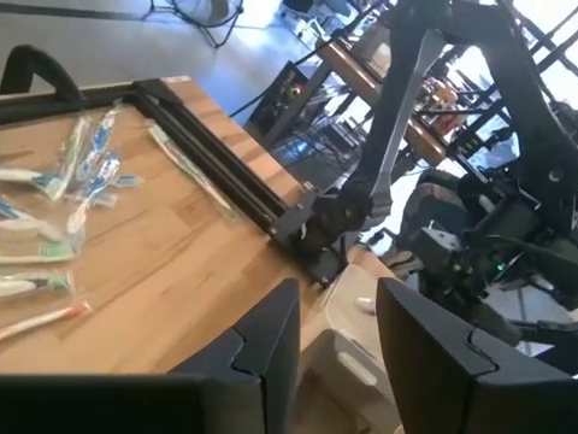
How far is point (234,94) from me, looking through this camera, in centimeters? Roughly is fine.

271 centimeters

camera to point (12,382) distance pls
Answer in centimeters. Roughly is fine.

3 centimeters

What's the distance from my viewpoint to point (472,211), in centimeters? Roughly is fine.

197 centimeters

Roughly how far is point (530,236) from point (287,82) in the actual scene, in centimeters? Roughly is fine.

219 centimeters

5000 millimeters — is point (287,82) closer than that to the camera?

Yes

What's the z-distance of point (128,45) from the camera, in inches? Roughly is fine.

93 inches

